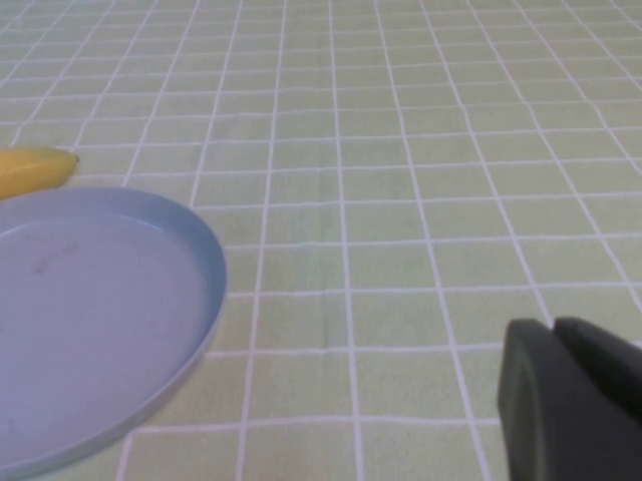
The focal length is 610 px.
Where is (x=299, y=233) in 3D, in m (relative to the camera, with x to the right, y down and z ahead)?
(-0.012, -0.012, 0.362)

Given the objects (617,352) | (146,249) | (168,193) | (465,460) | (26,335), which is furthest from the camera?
(168,193)

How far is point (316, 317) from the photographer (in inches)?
12.24

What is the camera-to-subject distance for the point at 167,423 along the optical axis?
26.6 centimetres

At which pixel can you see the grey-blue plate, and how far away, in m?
(90,322), 0.312 m

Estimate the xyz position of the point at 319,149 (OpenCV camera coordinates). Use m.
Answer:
(0.000, -0.074, 0.434)

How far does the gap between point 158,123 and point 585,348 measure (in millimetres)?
421

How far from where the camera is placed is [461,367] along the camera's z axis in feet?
0.931

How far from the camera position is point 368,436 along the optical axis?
25.8cm

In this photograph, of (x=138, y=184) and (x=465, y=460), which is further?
(x=138, y=184)

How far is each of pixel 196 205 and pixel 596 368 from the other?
0.319 m

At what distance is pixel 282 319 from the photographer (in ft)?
1.018

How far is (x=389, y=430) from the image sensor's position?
260 mm

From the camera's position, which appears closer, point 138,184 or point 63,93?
point 138,184

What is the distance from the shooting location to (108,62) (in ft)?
1.841

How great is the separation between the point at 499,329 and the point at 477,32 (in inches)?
15.03

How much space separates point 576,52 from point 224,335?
0.423m

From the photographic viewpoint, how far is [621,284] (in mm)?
322
